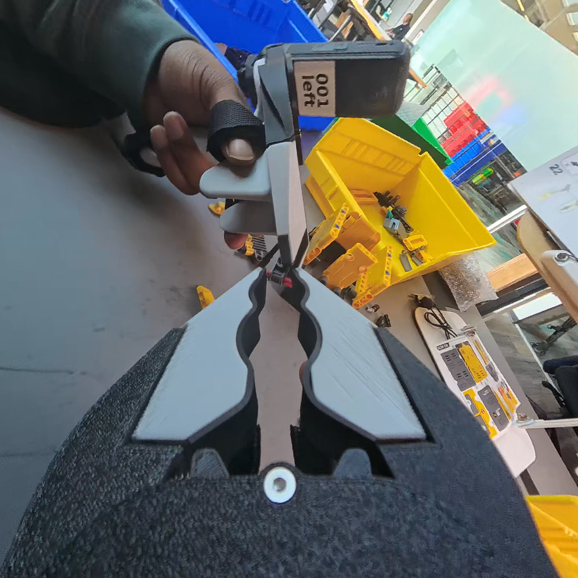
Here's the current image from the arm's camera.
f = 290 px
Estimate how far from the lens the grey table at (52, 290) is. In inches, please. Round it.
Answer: 6
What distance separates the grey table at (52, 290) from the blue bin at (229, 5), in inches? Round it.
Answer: 21
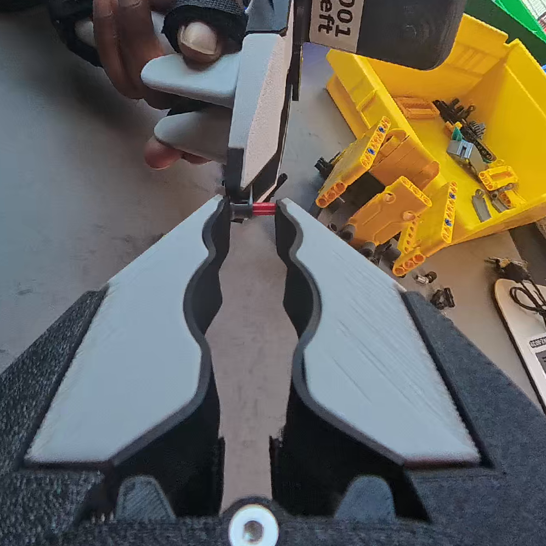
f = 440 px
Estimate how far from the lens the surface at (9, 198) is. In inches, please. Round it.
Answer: 8
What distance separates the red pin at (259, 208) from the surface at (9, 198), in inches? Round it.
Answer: 5
